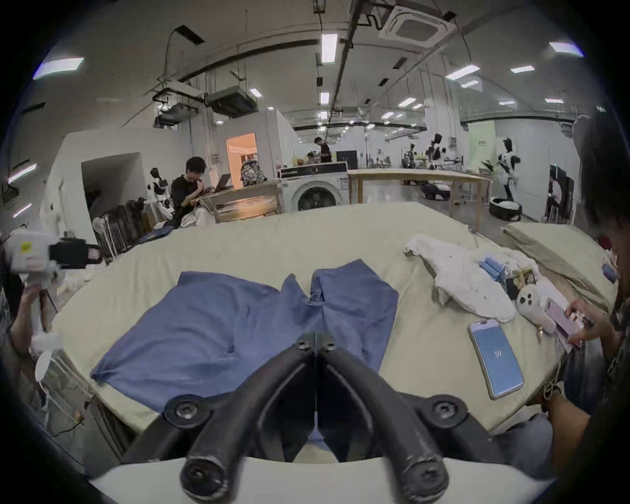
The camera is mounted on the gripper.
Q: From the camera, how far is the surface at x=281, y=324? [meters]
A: 0.332
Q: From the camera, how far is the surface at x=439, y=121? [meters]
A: 4.278
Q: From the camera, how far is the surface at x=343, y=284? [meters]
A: 0.405
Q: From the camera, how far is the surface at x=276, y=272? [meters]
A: 0.513
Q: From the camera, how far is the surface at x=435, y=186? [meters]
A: 3.473
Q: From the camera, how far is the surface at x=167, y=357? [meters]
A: 0.256
